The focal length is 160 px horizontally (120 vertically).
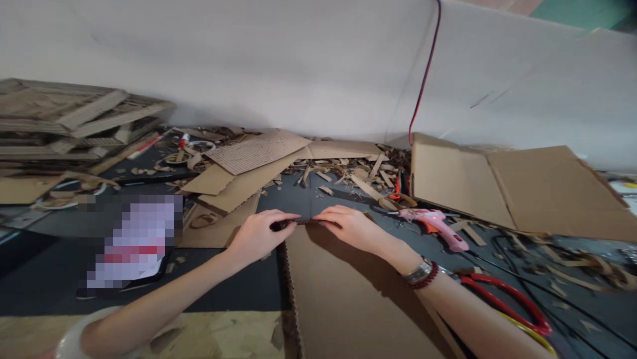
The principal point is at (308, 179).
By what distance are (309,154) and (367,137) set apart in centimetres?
25.7

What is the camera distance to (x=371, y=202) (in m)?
0.38

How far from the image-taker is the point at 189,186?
1.018ft

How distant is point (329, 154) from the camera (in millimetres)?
478

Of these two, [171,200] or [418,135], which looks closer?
[171,200]

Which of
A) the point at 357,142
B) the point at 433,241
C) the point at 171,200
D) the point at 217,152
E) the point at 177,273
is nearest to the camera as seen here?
the point at 177,273

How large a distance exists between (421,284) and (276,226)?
8.88 inches

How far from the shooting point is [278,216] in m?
0.25

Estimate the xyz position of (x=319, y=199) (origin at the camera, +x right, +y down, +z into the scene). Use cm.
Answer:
(2.5, 6.1, 35.9)

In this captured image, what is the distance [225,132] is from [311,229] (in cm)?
47.2

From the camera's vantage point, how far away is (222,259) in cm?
20.5

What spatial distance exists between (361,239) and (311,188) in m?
0.19

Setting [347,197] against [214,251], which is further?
[347,197]

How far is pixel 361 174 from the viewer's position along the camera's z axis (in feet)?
1.42

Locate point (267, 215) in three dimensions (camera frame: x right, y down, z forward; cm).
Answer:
(-6.4, 7.7, 24.7)

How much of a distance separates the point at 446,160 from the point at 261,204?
0.54m

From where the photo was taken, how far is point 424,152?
0.47m

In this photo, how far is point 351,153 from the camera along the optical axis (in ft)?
1.64

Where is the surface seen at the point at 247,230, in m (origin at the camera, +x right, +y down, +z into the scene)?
(-0.089, 0.101, 0.230)

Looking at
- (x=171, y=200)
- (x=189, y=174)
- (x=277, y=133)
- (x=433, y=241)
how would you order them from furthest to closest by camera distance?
(x=277, y=133) > (x=189, y=174) > (x=433, y=241) > (x=171, y=200)

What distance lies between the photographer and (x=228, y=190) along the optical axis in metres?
0.32

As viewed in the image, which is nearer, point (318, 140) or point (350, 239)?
point (350, 239)

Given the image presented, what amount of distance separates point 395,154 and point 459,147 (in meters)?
0.21
